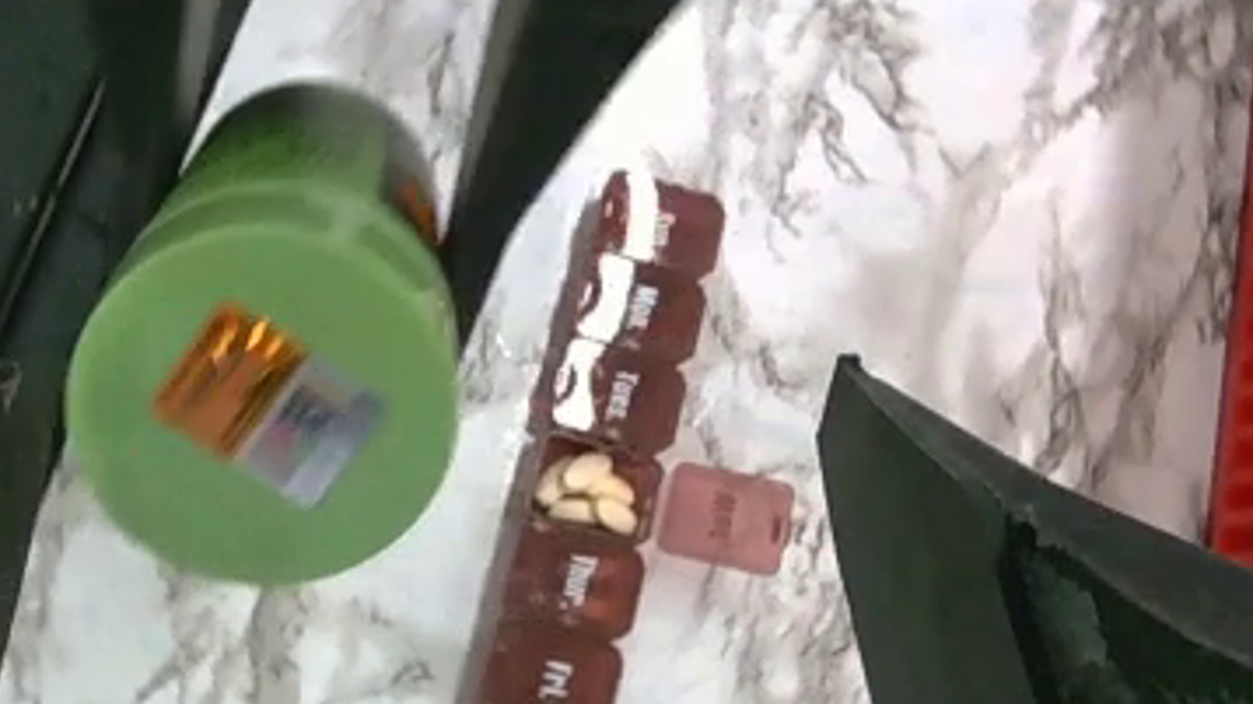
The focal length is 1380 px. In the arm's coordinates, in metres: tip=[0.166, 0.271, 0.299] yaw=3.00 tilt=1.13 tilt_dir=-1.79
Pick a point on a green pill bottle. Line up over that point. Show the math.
Green pill bottle: pixel (267, 352)
Where the gripper would land: (403, 445)
Offset right in the image ≈ -0.017 m
Offset up in the image ≈ 0.012 m
Image right, in the arm's axes = (cos(yaw), sin(yaw)) = (cos(3.00), sin(3.00)) = (-0.990, 0.141)
Image up, in the arm's axes = (-sin(yaw), cos(yaw)) = (-0.141, -0.990)
Move = offset right × image right + offset up × image up = -0.017 × (-0.990, 0.141) + 0.012 × (-0.141, -0.990) = (0.015, -0.014) m
New position = tip + move = (0.166, 0.271) + (0.015, -0.014) = (0.181, 0.257) m
Length of the move = √(0.015² + (-0.014)²) = 0.021 m
Lined up already (within 0.02 m)? 0.021 ≥ 0.02, so no
